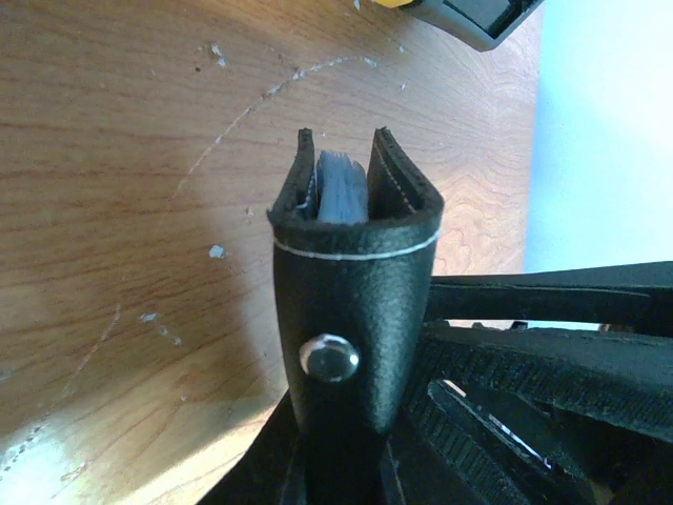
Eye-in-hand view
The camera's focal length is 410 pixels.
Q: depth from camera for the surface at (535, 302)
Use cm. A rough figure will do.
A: Maybe 11 cm.
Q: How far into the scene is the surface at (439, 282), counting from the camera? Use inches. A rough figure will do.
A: 4 in from the camera.
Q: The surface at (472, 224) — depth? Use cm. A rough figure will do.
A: The depth is 35 cm.
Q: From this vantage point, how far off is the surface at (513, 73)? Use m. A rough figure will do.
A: Roughly 0.42 m from the viewpoint.
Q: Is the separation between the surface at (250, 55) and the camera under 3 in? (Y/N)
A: N
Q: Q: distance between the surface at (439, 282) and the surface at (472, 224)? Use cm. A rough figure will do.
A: Just about 25 cm.
